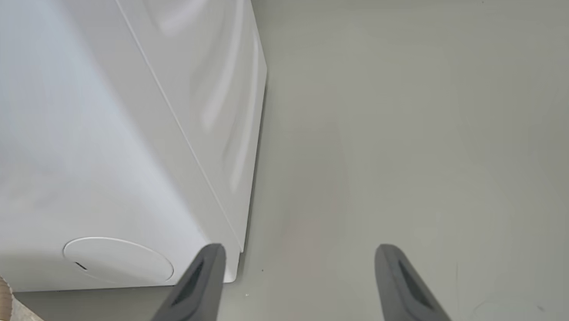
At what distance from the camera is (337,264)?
0.417 meters

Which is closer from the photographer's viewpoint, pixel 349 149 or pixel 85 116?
pixel 85 116

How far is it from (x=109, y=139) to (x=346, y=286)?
276 mm

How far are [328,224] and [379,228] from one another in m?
0.060

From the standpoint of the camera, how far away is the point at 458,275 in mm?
384

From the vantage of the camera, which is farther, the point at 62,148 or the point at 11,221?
the point at 11,221

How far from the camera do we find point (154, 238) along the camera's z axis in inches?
13.32

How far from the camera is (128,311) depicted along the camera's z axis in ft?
1.390

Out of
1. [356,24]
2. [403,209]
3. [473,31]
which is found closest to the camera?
[403,209]

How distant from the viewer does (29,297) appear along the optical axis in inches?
18.20

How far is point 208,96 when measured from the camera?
0.370 m

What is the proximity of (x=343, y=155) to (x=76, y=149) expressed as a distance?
34.9 cm

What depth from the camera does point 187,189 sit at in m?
0.304

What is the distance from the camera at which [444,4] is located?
2.421 feet

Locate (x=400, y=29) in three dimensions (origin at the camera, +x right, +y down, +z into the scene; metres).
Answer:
(0.209, -0.234, 0.706)

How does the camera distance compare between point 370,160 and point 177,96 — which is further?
point 370,160

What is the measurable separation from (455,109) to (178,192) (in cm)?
42.4

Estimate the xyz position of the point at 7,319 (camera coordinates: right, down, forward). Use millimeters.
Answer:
(-224, 127, 293)

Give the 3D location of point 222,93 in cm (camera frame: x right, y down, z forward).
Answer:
(-6.6, -6.9, 40.8)

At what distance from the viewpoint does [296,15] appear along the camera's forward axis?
81.2cm

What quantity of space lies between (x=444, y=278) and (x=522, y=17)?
52.3 centimetres

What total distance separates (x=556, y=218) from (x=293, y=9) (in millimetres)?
635

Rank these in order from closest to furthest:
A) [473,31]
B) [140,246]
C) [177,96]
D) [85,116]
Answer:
[85,116] → [177,96] → [140,246] → [473,31]
